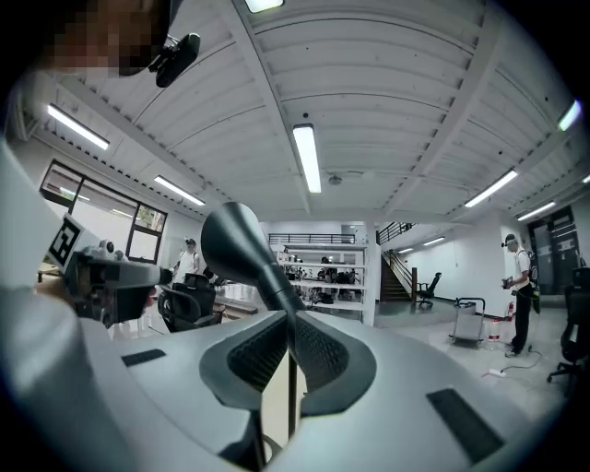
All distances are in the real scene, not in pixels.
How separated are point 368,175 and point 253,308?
12.811ft

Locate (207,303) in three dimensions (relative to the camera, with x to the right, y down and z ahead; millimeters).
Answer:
(-998, 748, 1423)

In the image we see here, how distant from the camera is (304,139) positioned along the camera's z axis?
4.065ft

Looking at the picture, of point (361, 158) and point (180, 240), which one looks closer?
point (361, 158)

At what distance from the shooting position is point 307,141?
4.137 feet

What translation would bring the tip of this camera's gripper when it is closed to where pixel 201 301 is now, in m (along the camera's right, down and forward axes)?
(-1.060, 0.668, 1.287)

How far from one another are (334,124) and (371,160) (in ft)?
2.88

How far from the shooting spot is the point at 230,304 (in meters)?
3.51

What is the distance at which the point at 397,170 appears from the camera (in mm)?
1870

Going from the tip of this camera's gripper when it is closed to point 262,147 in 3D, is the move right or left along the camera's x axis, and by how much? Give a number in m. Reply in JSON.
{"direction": "left", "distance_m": 0.426}

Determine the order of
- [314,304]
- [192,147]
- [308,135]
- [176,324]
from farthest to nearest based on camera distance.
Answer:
1. [314,304]
2. [192,147]
3. [308,135]
4. [176,324]

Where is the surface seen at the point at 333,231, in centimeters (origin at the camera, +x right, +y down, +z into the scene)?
(159.1, -33.7, 529.3)

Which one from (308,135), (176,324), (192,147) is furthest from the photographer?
(192,147)

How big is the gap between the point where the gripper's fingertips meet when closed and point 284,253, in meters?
3.07

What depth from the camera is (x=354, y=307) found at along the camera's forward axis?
8.614 ft

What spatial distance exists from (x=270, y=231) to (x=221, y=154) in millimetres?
3873

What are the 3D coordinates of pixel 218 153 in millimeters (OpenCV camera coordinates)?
(-1178, -1383, 1850)

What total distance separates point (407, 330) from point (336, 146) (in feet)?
12.47

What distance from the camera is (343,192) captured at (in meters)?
2.79

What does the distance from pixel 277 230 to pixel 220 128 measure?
431.0 cm

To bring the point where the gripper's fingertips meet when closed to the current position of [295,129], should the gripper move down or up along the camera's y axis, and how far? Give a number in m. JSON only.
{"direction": "up", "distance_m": 1.123}

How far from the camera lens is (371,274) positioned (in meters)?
2.82

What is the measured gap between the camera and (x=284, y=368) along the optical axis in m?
0.58

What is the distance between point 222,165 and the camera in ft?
7.00

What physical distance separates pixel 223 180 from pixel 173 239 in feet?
7.92

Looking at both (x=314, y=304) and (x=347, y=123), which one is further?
(x=314, y=304)

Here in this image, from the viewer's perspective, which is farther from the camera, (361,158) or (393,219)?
(393,219)
